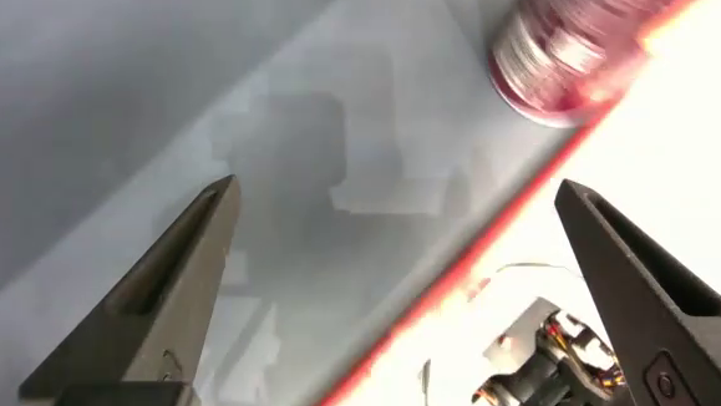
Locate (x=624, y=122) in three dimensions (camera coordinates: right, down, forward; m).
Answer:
(0.142, -0.043, 0.216)

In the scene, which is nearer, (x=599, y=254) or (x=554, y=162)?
(x=599, y=254)

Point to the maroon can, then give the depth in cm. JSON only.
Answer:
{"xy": [570, 41], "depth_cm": 15.8}

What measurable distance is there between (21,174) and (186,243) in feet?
0.574

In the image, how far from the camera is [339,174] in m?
0.206

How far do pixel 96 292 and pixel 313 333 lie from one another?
0.108 m

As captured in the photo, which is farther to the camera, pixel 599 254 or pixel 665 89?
pixel 665 89

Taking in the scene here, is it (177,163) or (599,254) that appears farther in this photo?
(177,163)

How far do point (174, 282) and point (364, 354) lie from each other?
0.406 feet

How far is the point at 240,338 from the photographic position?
0.626 ft

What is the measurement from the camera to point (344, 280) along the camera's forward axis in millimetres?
195

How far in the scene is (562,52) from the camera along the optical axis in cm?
16.5

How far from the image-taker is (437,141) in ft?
0.681

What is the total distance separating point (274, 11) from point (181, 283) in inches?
7.29

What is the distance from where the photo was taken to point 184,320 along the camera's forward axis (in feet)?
0.289

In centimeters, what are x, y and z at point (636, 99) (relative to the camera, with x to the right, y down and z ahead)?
(15.0, -5.7, 21.8)

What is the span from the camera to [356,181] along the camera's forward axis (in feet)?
0.672

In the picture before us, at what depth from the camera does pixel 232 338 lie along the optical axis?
191 millimetres
